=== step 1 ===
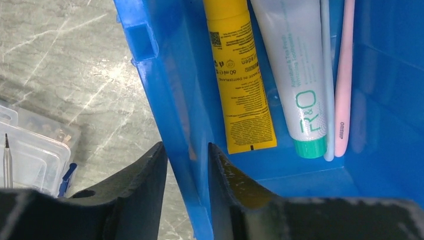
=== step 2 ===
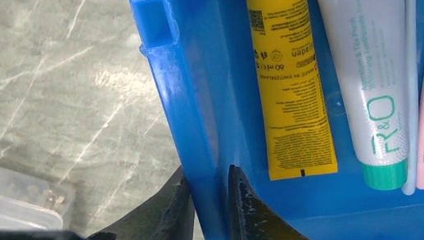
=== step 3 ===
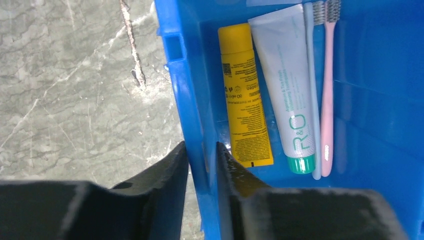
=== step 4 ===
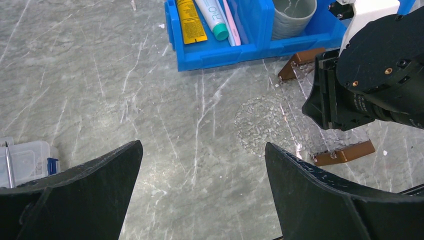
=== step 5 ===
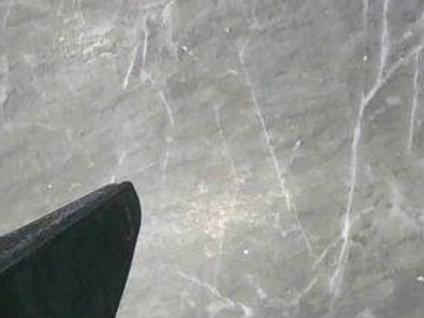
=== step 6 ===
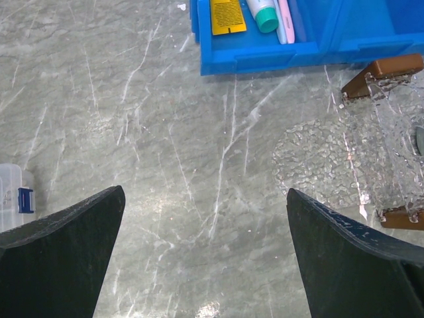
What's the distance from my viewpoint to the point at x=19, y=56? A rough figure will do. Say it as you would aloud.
three hundred seventy-one millimetres
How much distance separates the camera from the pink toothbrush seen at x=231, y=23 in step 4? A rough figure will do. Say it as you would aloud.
four hundred thirty-five millimetres
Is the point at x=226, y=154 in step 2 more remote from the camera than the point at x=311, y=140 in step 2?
no
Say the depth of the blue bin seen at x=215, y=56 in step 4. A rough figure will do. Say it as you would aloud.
three hundred sixty-seven millimetres
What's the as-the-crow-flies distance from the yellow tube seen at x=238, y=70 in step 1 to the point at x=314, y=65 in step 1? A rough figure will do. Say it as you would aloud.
fifty-seven millimetres
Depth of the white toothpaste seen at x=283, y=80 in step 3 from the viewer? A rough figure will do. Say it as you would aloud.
two hundred one millimetres
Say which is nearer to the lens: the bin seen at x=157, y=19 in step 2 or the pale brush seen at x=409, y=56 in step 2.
the bin
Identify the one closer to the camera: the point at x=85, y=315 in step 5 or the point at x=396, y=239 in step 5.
the point at x=85, y=315 in step 5
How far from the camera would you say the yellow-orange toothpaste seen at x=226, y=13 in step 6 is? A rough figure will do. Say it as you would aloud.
three hundred eighty-six millimetres
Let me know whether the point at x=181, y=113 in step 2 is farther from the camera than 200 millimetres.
no
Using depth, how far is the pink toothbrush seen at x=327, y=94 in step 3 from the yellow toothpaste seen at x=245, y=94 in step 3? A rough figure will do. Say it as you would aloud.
eighty-four millimetres
